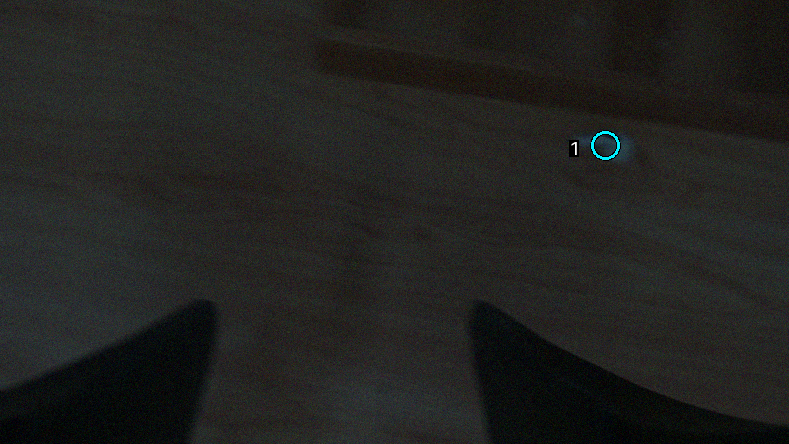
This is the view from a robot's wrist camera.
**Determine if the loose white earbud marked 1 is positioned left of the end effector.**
no

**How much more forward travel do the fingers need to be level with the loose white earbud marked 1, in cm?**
15.4 cm

